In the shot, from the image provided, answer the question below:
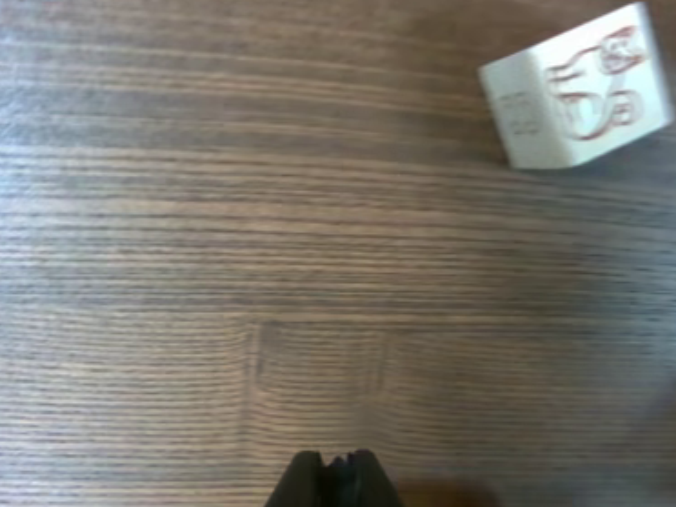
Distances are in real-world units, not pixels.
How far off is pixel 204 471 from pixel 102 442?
0.031m

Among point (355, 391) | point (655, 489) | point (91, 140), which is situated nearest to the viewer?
point (91, 140)

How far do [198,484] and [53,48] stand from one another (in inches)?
5.04

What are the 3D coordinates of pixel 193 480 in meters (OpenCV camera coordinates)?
(-0.043, 0.068, 0.175)

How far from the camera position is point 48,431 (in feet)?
0.547

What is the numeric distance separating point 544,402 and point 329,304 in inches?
3.05

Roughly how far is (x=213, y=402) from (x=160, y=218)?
5.5 cm

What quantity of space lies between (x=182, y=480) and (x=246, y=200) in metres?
0.086

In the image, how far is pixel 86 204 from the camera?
160 millimetres

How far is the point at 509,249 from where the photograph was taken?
17.8cm

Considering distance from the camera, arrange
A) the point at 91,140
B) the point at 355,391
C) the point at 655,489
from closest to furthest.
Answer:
the point at 91,140 → the point at 355,391 → the point at 655,489

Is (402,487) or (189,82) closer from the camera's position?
(189,82)

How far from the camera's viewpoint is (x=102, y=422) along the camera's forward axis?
16.9 centimetres

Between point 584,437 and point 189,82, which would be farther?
point 584,437

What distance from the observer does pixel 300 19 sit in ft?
0.529

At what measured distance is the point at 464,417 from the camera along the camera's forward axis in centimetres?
18.4

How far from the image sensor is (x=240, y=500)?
0.583ft

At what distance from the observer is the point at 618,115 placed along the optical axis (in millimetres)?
142

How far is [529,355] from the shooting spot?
0.604 feet

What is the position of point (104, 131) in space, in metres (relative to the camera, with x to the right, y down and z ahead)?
(-0.062, -0.032, 0.158)

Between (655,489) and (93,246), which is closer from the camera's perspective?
(93,246)

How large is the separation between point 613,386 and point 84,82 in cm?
18.3

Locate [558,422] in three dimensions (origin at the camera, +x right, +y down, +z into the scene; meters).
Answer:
(0.072, 0.055, 0.189)
